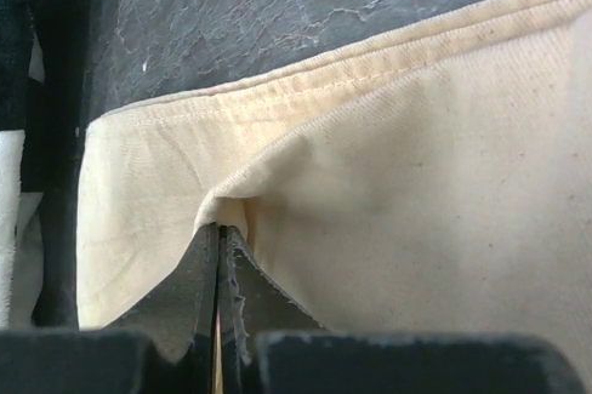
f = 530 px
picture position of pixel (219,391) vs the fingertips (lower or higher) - Lower
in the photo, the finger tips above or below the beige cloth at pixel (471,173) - Below
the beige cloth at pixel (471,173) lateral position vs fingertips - Right 0.052 m
